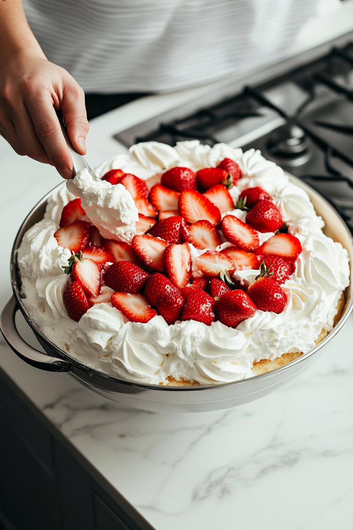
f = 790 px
Input: what depth is the dollop of whipped cream at (106,206) at
Output: roughly 706 mm
Input: what depth is the point at (250,202) at
Output: roughly 783 mm
Input: what depth is the whole strawberry at (234,308) at
Output: roughly 665 mm
Input: what depth is the sliced strawberry at (281,246) at
Output: roughly 735 mm
Input: what depth is the stove burner at (289,143) at
Output: roughly 982 mm
